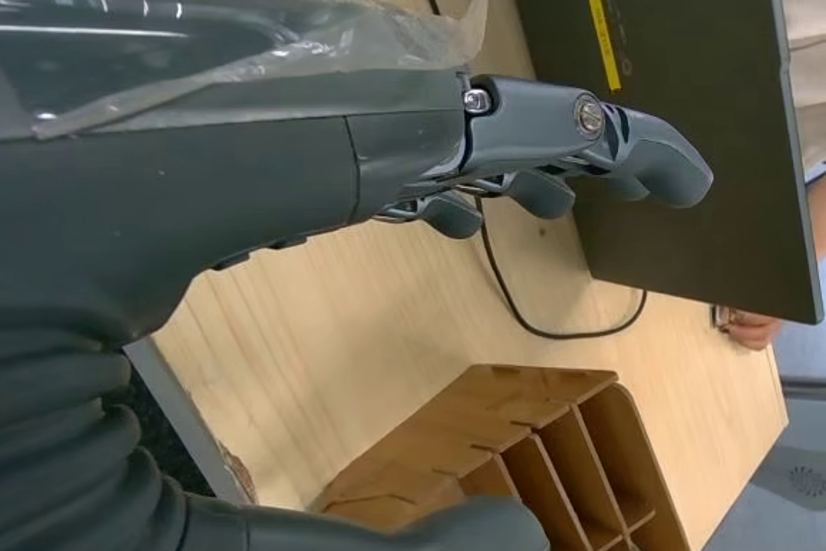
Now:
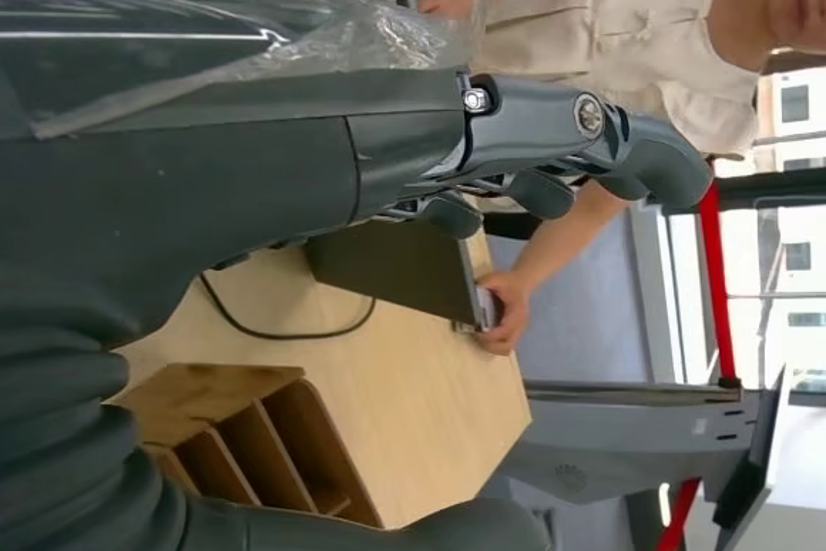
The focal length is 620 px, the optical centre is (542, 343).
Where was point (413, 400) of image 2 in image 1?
[678, 401]
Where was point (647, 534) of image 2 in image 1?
out of view
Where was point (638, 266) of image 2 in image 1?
out of view
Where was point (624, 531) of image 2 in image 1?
out of view
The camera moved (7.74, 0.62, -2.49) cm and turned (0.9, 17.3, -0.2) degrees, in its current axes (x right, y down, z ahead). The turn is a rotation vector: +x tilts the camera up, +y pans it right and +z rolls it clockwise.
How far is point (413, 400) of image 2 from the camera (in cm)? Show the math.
Match in image 1: (678, 401)
Lens distortion: small
Without the rotation = (678, 401) rotated by (-0.9, -17.3, 0.2) degrees = (488, 410)
Disparity in x = 488 - 413 = 75 px
Pixels from centre = 488 - 542 = -54 px
Depth = (focal length · move right - pixels from centre · move ahead) / disparity = (620 · 7.74 - (-54) · (-2.49)) / 75 = (4798.8 - 134.46) / 75 = 4664.34 / 75 = 62.2 cm
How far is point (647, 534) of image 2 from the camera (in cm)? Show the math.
Match in image 1: out of view, so can't triangulate
Estimated depth ≈ 259.8 cm
